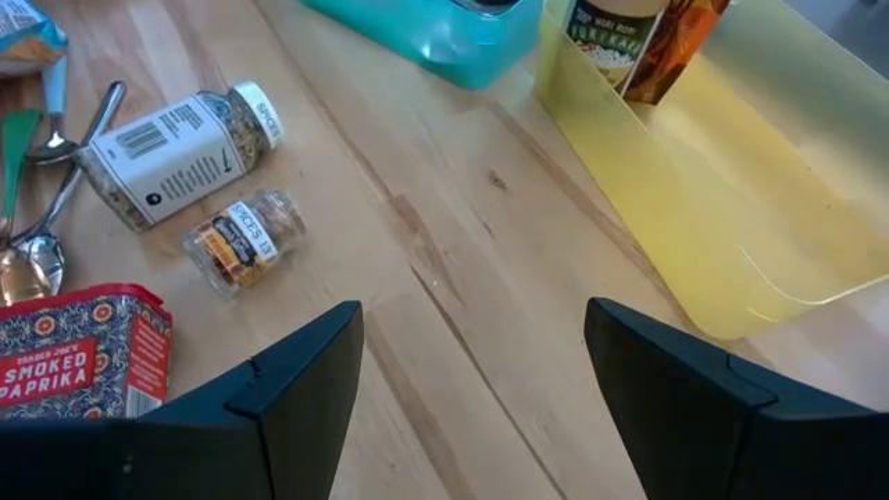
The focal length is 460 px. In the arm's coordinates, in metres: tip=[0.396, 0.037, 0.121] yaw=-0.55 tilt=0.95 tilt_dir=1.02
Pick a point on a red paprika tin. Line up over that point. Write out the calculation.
Red paprika tin: at (63, 368)
Going straight down, the gripper lands at: (465, 437)
Gap right in the picture ~ -0.165 m
Gap up in the picture ~ 0.015 m
Picture right, in the arm's axes = (cos(yaw), sin(yaw)) = (cos(-0.55), sin(-0.55)) = (0.853, -0.523)
Picture up, in the arm's axes = (-sin(yaw), cos(yaw)) = (0.523, 0.853)
Move = gap right * picture right + gap up * picture up = -0.165 * (0.853, -0.523) + 0.015 * (0.523, 0.853) = (-0.133, 0.099) m
New position = tip + move = (0.396, 0.037) + (-0.133, 0.099) = (0.263, 0.136) m
Length of the move = sqrt((-0.133)**2 + 0.099**2) = 0.166 m
Lined up already (within 0.02 m)? 0.166 >= 0.02, so no
